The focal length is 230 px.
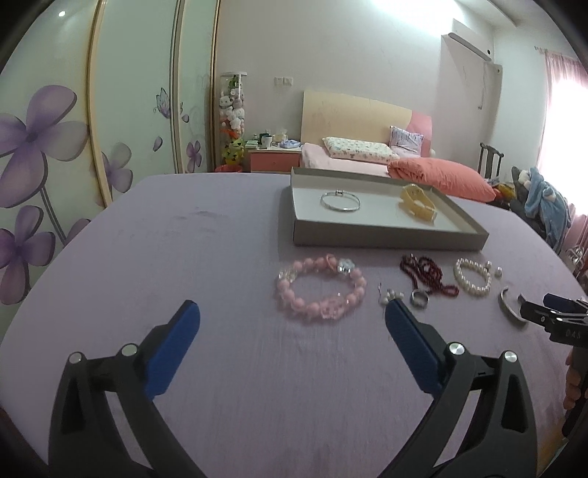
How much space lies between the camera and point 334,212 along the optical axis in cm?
34.3

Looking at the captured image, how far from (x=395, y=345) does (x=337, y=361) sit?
0.179 ft

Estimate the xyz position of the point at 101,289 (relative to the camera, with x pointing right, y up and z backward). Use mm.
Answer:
(-215, -56, -181)

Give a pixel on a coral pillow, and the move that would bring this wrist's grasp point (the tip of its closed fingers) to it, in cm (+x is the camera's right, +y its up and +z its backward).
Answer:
[441,175], offset (89.8, 42.7, -98.3)

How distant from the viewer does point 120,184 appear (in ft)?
2.52

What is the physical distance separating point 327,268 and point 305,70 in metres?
2.25

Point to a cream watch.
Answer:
(419, 202)

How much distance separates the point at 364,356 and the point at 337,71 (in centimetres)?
239.3

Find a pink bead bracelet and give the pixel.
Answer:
(322, 291)

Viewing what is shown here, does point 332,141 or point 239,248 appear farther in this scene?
point 332,141

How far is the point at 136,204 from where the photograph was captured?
343mm

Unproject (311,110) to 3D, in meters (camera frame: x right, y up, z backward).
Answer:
(0.179, 1.250, -1.923)

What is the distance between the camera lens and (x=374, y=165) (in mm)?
1727

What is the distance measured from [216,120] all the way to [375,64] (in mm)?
1728

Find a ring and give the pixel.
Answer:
[420,298]

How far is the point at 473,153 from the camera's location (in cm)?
217.4

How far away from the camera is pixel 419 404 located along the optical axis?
4.59 inches

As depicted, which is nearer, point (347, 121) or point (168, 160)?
point (168, 160)

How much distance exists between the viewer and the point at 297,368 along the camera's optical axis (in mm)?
149

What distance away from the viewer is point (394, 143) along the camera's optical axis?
2.01 metres

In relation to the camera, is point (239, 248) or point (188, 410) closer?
point (188, 410)

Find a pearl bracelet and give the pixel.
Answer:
[473,281]

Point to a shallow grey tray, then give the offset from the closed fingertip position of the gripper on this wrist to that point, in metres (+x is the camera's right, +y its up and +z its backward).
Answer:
[390, 237], offset (0.121, 0.038, -0.134)
